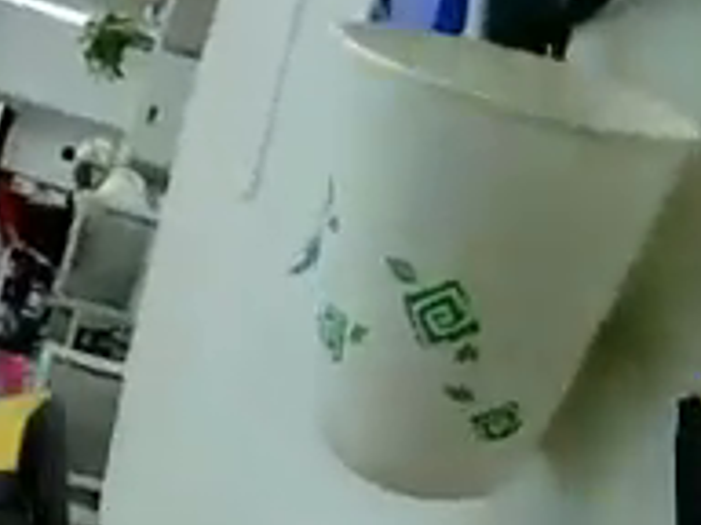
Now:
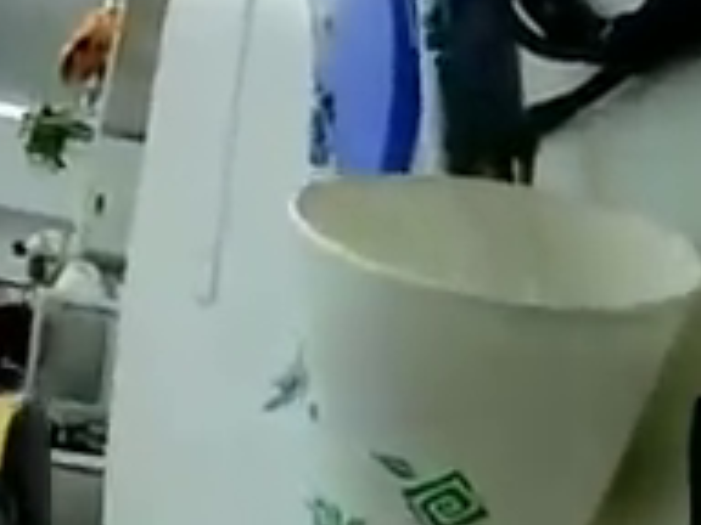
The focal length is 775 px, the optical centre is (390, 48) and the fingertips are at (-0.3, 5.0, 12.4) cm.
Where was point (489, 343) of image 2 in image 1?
[501, 155]
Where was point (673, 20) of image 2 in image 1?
out of view
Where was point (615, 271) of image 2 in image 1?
[623, 118]
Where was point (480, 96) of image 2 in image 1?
out of view
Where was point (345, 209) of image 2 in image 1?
[389, 38]
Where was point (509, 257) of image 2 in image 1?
[525, 97]
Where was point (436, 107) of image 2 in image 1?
out of view
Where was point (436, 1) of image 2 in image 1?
out of view
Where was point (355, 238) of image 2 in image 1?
[392, 51]
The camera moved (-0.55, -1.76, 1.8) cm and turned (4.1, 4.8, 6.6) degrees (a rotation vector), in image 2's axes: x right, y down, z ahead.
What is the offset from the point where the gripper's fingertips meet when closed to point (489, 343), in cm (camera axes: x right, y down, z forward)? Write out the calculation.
Same point in image 1: (501, 155)
Lens distortion: too large to triangulate
Depth by eye ≈ 10.0 cm
Right of the camera ≈ 1.4 cm
Down from the camera ≈ 4.0 cm
From the fingertips = (right, down, depth) − fingertips = (1.4, 4.0, 10.0) − (-0.3, 5.0, 12.4) = (1.7, -1.0, -2.4) cm
Between the fingers? maybe
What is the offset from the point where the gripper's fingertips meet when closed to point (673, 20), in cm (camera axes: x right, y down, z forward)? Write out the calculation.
Same point in image 1: out of view, so can't triangulate
Depth by eye ≈ 13.7 cm
Right of the camera ≈ 5.2 cm
Down from the camera ≈ -0.5 cm
From the fingertips = (right, down, depth) − fingertips = (5.2, -0.5, 13.7) − (-0.3, 5.0, 12.4) = (5.5, -5.5, 1.3) cm
Between the fingers? no
